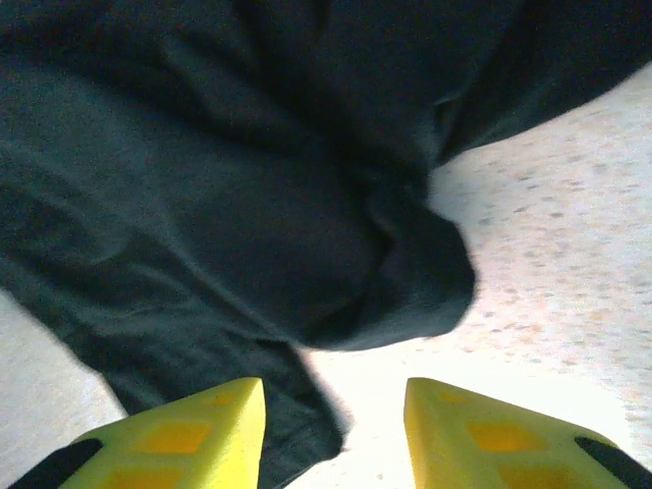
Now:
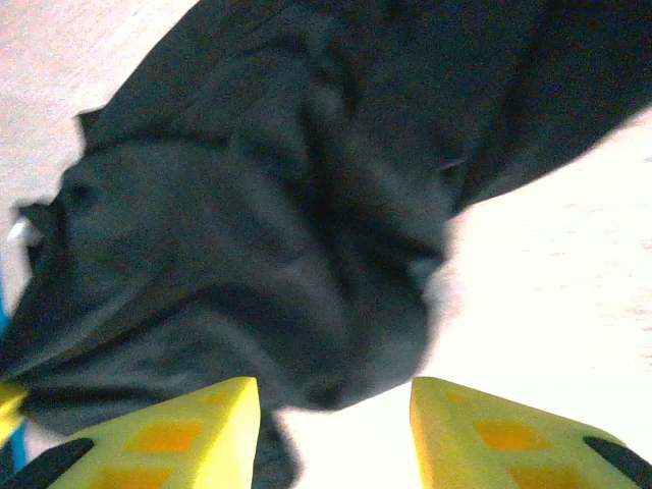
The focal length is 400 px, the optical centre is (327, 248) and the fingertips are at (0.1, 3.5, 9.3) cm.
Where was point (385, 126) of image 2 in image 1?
[363, 48]
